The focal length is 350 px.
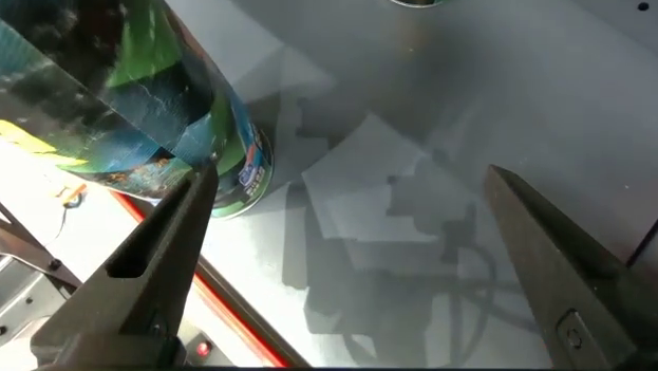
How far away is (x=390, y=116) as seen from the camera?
9.11 inches

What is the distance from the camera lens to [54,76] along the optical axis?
70 millimetres

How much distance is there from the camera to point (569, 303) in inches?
3.05

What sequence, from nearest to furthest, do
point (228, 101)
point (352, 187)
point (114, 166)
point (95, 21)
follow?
1. point (95, 21)
2. point (114, 166)
3. point (228, 101)
4. point (352, 187)

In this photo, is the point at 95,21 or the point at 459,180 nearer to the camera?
the point at 95,21

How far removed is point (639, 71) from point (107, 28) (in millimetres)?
334

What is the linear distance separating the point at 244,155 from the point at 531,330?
0.616ft

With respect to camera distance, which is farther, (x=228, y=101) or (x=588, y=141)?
(x=588, y=141)

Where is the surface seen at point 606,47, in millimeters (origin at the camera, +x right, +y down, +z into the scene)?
(209, -104, 256)

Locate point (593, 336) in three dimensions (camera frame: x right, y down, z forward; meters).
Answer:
(0.055, 0.031, 0.071)

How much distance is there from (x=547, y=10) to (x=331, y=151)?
0.672ft

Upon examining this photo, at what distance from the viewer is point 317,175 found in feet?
0.718

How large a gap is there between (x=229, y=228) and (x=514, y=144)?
19.4 centimetres

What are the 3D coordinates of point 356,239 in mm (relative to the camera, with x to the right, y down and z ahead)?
(17, 33, 209)

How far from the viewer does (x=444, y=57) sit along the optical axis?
24.5 centimetres

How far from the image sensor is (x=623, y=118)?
0.239 metres

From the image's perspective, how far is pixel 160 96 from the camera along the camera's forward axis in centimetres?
9.6

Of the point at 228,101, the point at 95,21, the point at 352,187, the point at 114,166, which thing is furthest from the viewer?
the point at 352,187

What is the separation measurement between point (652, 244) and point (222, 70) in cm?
29.7

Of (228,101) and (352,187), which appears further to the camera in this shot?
(352,187)

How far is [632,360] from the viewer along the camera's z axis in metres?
0.062

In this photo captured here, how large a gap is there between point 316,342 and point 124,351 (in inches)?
5.88

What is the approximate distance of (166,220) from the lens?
0.093 meters
